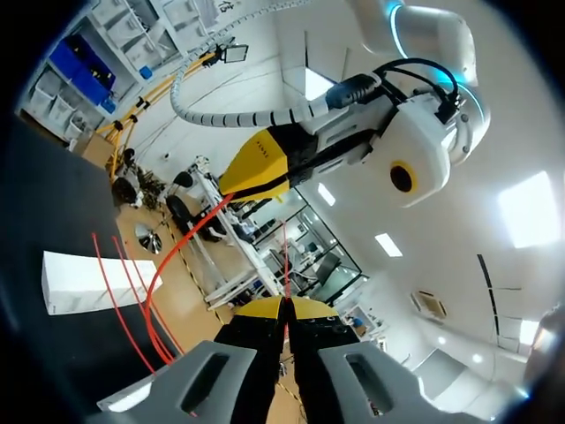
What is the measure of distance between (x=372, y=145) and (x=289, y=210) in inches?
234.52

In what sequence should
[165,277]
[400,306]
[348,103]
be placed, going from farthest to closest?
[400,306] → [165,277] → [348,103]

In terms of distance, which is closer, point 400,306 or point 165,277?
point 165,277

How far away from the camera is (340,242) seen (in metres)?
6.140

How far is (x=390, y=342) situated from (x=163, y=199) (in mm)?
5964

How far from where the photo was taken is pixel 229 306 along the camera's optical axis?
2.123m

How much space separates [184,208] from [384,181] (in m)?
1.842

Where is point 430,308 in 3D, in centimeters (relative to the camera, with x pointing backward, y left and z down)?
(-279.2, -314.4, 203.0)

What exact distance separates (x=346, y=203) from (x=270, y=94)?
2771mm

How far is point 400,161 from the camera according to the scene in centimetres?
11.6

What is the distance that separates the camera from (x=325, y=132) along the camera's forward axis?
100mm

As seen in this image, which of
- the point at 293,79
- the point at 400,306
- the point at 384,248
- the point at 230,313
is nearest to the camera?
the point at 230,313

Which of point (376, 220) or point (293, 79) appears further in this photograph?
point (376, 220)

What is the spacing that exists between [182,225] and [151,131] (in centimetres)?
141.5

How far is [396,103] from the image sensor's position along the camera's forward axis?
9.4cm

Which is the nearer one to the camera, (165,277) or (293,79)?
(165,277)

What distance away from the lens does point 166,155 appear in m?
2.285

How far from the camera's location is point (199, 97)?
187.1 cm

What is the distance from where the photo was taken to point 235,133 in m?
2.996

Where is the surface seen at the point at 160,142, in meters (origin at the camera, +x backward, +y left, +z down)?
(-1.996, 1.762, -1.020)

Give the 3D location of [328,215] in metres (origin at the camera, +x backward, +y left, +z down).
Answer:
(-5.828, -1.326, -0.007)

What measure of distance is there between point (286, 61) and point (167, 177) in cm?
263.6

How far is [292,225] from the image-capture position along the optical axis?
6183 mm
